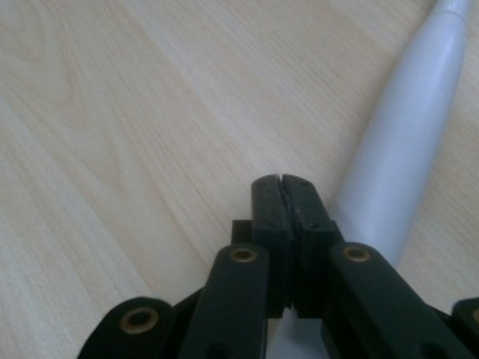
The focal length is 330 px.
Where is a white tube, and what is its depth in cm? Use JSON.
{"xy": [376, 202], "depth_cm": 9.0}
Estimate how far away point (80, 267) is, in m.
0.114
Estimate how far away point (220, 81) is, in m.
0.140
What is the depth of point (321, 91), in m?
0.138
